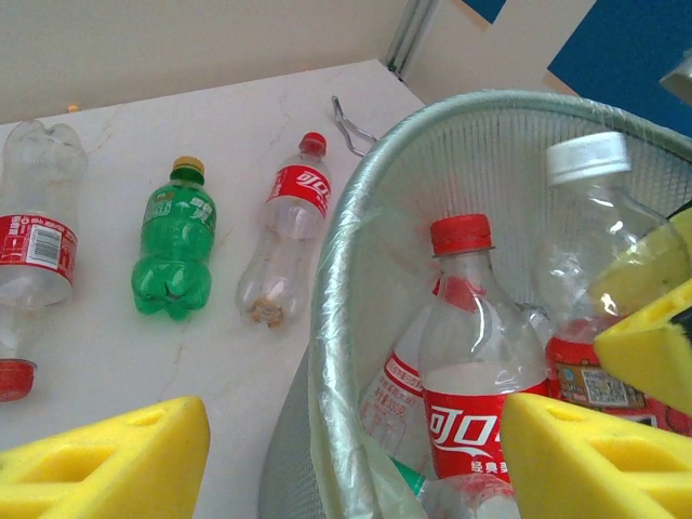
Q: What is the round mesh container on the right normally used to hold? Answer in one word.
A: Trash
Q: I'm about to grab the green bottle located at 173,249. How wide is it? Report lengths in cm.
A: 5.8
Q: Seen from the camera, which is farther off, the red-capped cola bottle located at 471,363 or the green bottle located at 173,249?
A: green bottle
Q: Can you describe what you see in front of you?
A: A mesh bin with a clear plastic liner holds several plastic bottles, some with red labels. Beside it, a green bottle and two clear bottles with red labels lie on a pale surface. Yellow gripper fingers show at the edges of the view.
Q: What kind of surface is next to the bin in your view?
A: A pale, smooth, marble-like surface
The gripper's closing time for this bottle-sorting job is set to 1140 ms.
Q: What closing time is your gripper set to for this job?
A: 1140 ms
